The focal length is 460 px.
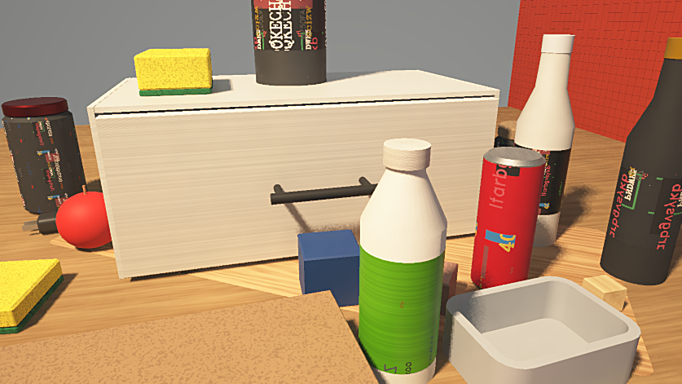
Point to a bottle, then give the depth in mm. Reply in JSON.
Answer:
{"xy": [402, 269], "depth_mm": 293}

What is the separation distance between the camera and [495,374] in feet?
0.986

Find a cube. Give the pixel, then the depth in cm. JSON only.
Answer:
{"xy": [330, 265], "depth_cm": 40.4}

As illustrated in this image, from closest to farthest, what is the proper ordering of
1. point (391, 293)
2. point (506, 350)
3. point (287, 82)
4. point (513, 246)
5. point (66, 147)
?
point (391, 293), point (506, 350), point (513, 246), point (287, 82), point (66, 147)

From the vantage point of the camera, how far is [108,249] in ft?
1.732

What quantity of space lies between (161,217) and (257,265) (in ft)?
0.360

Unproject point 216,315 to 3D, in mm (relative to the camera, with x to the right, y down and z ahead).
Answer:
(-90, 89, 338)

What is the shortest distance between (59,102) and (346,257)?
17.70 inches

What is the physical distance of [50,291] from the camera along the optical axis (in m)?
0.439

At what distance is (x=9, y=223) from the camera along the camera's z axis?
0.596 meters

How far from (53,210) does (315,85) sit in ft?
1.276

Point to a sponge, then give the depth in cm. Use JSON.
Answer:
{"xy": [173, 72], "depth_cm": 46.5}

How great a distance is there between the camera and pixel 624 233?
1.483 ft

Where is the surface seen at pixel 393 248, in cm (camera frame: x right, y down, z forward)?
(3.3, 3.5, 28.9)

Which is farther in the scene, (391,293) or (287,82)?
(287,82)

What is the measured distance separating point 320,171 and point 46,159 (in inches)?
14.83

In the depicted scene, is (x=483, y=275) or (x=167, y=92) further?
(x=167, y=92)

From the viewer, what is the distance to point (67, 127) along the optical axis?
1.994 feet

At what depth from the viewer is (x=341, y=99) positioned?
1.528 feet

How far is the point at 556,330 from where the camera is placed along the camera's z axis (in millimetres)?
385
